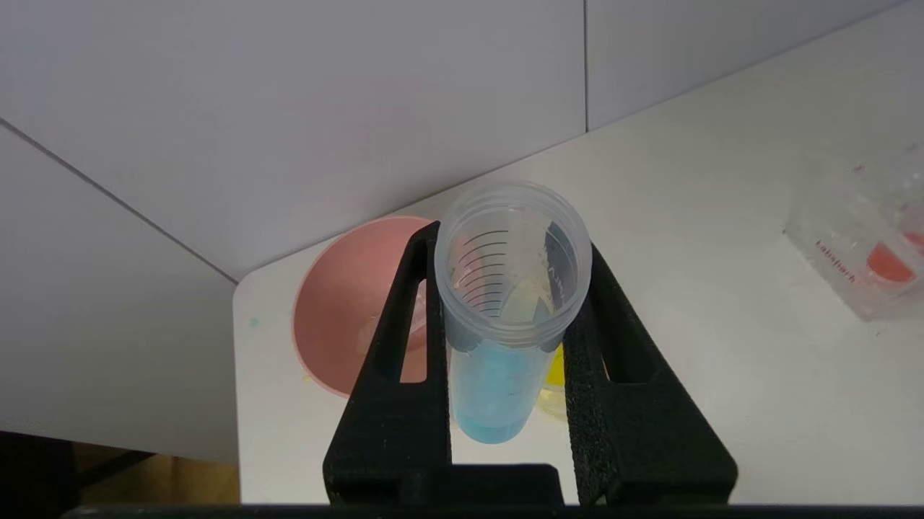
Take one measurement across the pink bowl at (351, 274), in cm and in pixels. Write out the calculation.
Physical size ≈ 13.6 cm
Edge pixels: (309, 374), (382, 218)
Size in the image = √((382 - 309)² + (374 - 218)²) = 172 px
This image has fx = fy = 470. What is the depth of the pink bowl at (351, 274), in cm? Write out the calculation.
Distance = focal length × physical size / size in the image = 470 × 13.6 / 172 = 37.2 cm
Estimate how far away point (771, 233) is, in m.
0.381
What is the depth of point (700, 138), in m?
0.441
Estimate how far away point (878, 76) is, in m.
0.426
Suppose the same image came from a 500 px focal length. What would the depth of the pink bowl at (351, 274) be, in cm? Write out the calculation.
Distance = focal length × physical size / size in the image = 500 × 13.6 / 172 = 39.5 cm
